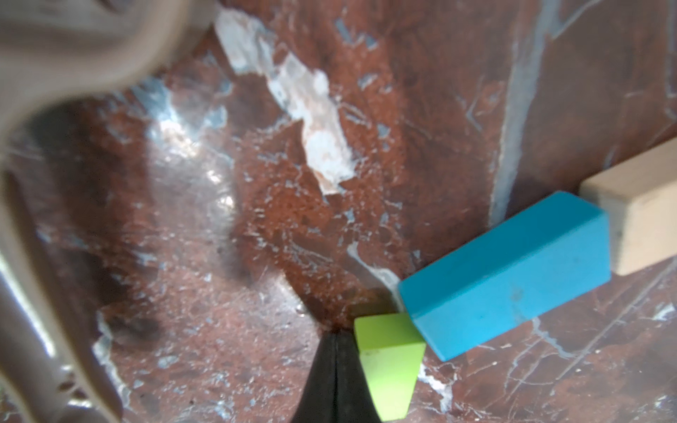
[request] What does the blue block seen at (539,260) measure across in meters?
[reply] About 0.03 metres
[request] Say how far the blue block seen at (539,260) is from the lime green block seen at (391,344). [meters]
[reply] About 0.05 metres
